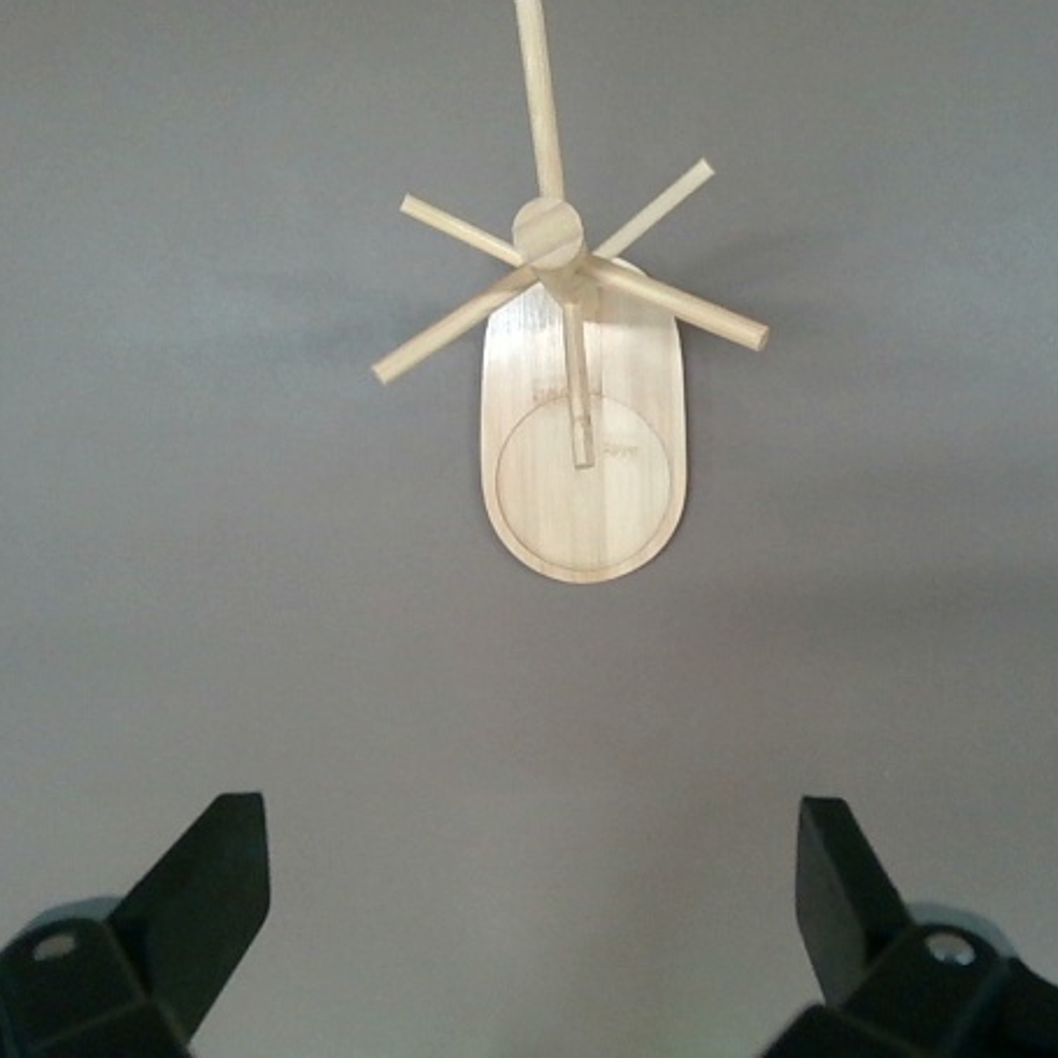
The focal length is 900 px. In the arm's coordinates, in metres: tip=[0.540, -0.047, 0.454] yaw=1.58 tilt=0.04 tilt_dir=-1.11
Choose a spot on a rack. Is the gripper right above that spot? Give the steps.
Rack: at (582, 489)
Spot straight below the gripper: (595, 533)
Offset right in the image ≈ -0.009 m
Offset up in the image ≈ 0.030 m
Image right, in the arm's axes = (cos(yaw), sin(yaw)) = (cos(1.58), sin(1.58)) = (-0.009, 1.000)
Image up, in the arm's axes = (-sin(yaw), cos(yaw)) = (-1.000, -0.009)
Move = offset right * image right + offset up * image up = -0.009 * (-0.009, 1.000) + 0.030 * (-1.000, -0.009) = (-0.030, -0.009) m
New position = tip + move = (0.540, -0.047) + (-0.030, -0.009) = (0.510, -0.056) m
Distance to move = sqrt((-0.030)^2 + (-0.009)^2) = 0.031 m
Lined up (within 0.02 m)? 0.031 >= 0.02, so no
